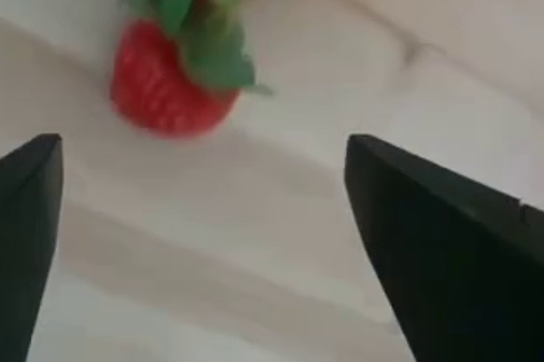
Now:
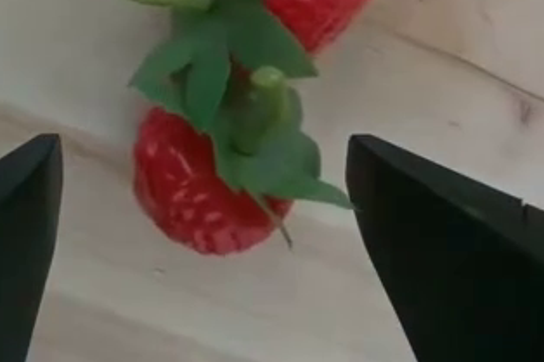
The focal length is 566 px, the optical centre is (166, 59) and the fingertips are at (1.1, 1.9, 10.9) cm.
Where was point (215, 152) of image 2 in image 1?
[179, 55]
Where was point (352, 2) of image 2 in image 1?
out of view
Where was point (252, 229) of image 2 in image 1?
[204, 115]
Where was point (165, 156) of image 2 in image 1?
[140, 59]
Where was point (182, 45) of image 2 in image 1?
out of view
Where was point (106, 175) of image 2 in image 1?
[82, 84]
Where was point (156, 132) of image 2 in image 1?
[134, 39]
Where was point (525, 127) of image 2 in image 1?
[408, 65]
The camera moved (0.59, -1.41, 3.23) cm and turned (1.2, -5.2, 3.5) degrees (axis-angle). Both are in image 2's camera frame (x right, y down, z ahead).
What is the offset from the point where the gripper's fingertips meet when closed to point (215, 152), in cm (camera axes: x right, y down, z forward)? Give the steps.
In image 1: (179, 55)
Lens distortion: small
With the camera's turn undone = (179, 55) rotated by (-1.2, 5.2, -3.5) degrees = (231, 65)
Parallax in y = 65 - 152 = -87 px
Pixels from centre = 65 - 59 = 6 px
Depth = (focal length · move down - pixels from centre · move ahead) / parallax = (566 · (-1.41) - 6 · 3.23) / (-87) = (-798.06 - 19.38) / (-87) = -817.44 / (-87) = 9.4 cm
Right of the camera = (x - centre x) · depth / focal length = (215 - 166) · 9.4 / 566 = 0.8 cm
Down from the camera = (y - centre y) · depth / focal length = (152 - 59) · 9.4 / 566 = 1.5 cm
Offset = (right, down, depth) - fingertips = (0.8, 1.5, 9.4) - (1.1, 1.9, 10.9) = (-0.3, -0.4, -1.5) cm
Between the fingers? yes
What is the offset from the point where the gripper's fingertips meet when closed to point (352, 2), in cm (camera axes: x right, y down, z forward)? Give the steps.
In image 1: out of view, so can't triangulate
Estimated depth ≈ 9.2 cm
Right of the camera = (x - centre x) · depth / focal length = (352 - 166) · 9.2 / 566 = 3.0 cm
Down from the camera = (y - centre y) · depth / focal length = (2 - 59) · 9.2 / 566 = -0.9 cm
Offset = (right, down, depth) - fingertips = (3.0, -0.9, 9.2) - (1.1, 1.9, 10.9) = (1.9, -2.8, -1.7) cm
Between the fingers? no
